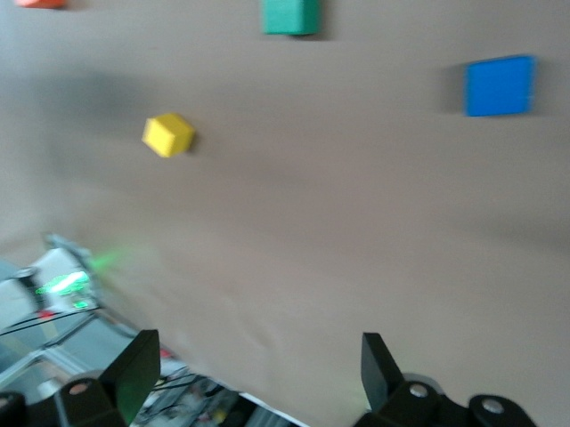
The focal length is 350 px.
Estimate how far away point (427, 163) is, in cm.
42.5
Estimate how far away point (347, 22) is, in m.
0.40
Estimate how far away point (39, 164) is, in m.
0.87
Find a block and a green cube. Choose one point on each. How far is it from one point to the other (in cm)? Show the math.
Block: pixel (497, 84), depth ≈ 31.8 cm
Green cube: pixel (283, 17), depth ≈ 38.0 cm
Difference across the image ≈ 22.2 cm
Depth difference = 38.0 - 31.8 = 6.2 cm
Distance = √(difference across the image² + depth difference²) = √(22.2² + 6.2²) = 23.0 cm
